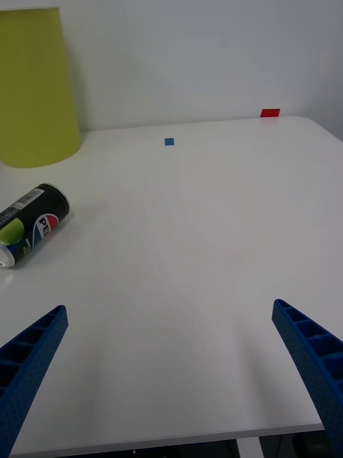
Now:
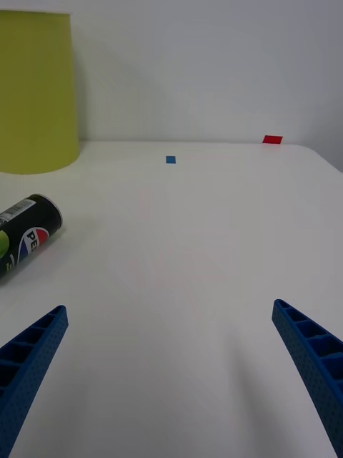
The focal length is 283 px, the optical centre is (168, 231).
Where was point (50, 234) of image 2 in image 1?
[59, 219]
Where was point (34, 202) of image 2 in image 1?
[43, 191]
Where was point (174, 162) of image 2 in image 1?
[172, 144]
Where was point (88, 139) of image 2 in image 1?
[88, 129]
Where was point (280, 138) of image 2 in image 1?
[278, 111]
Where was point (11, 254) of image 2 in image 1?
[26, 239]
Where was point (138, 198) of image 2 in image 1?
[140, 181]
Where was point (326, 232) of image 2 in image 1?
[322, 198]
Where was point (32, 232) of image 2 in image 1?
[43, 218]
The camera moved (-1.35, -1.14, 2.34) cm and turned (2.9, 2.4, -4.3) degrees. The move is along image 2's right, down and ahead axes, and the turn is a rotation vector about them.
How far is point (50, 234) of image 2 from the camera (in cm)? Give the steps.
Same point in image 1: (59, 219)
Lens distortion: small
With the camera's turn undone = (59, 219) rotated by (-2.9, -2.4, 4.3) degrees = (46, 225)
Disparity in y = 225 - 234 = -9 px, too small to triangulate
Depth by eye ≈ 32.8 cm
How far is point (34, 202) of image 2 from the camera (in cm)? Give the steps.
Same point in image 1: (43, 191)
Lens distortion: small
With the camera's turn undone = (43, 191) rotated by (-2.9, -2.4, 4.3) degrees = (32, 195)
Disparity in y = 195 - 202 = -7 px, too small to triangulate
Depth by eye ≈ 31.7 cm
